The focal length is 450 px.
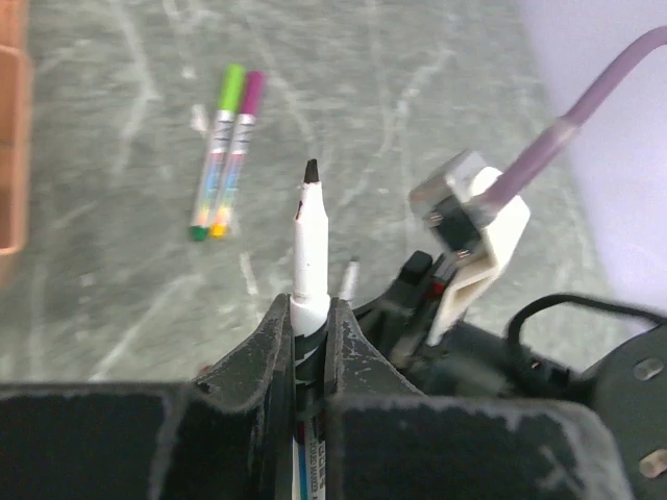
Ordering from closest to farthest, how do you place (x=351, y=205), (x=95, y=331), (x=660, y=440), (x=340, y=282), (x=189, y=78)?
1. (x=660, y=440)
2. (x=95, y=331)
3. (x=189, y=78)
4. (x=340, y=282)
5. (x=351, y=205)

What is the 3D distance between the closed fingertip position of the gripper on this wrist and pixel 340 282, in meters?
0.22

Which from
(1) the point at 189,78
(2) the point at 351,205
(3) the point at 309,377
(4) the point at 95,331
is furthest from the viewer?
(2) the point at 351,205

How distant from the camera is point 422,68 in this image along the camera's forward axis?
0.52 meters

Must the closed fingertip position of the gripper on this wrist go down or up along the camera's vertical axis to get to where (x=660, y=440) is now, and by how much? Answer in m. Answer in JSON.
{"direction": "down", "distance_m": 0.037}

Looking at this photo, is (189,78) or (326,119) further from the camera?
(326,119)

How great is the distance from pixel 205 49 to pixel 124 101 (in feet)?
0.27

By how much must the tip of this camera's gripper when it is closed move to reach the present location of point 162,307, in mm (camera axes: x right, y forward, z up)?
(-101, 128, -17)

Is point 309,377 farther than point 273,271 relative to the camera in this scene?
No

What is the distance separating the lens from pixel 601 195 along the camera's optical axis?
73.1cm

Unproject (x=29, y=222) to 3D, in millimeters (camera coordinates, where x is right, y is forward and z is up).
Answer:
(-166, 245, 15)

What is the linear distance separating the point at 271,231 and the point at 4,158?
0.17 m

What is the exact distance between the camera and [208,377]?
81 mm

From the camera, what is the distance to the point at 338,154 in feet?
1.32

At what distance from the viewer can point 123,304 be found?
10.42 inches

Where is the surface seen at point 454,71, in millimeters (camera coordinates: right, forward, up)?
(151, 559, 223)

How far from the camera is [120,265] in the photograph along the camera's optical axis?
0.881ft

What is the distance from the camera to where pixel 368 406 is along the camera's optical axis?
1.31 inches

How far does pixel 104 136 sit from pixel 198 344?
5.60 inches

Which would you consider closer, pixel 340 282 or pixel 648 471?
pixel 648 471

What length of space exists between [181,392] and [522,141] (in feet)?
2.21

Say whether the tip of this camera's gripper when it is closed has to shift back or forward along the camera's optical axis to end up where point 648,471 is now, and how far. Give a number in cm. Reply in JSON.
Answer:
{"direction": "back", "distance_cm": 2.3}

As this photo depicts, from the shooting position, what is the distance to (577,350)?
0.59 meters

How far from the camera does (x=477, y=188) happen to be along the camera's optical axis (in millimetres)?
179

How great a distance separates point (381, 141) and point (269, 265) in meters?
0.19

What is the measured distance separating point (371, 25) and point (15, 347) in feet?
1.41

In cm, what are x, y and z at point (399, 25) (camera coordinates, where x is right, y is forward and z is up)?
(7.4, 50.6, 25.3)
